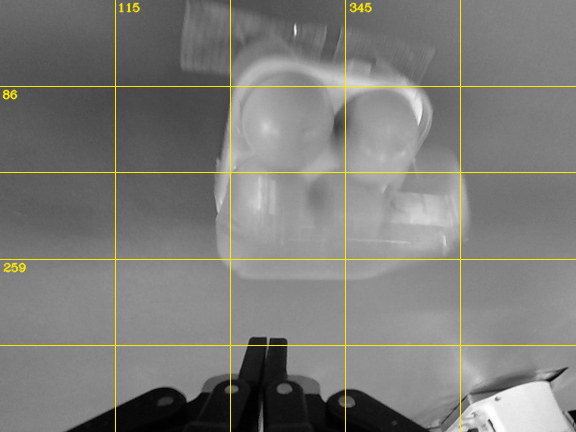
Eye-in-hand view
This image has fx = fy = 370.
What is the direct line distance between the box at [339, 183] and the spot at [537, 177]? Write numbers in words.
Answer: Nineteen centimetres
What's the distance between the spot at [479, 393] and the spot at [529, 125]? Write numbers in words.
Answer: Sixty-three centimetres
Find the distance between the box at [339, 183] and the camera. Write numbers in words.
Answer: Twenty-one centimetres
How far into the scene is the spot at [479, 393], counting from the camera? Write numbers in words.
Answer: Seventy centimetres
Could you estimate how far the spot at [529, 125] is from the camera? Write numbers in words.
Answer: Twenty-six centimetres
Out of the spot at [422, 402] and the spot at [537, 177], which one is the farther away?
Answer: The spot at [422, 402]
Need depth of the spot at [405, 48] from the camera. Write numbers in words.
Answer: Twenty centimetres
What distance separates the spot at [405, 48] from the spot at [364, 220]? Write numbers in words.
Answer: Ten centimetres
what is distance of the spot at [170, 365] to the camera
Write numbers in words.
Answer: Thirty-nine centimetres
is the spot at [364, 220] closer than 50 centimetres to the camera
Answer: Yep
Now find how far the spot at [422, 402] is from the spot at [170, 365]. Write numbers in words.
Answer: Fifty centimetres
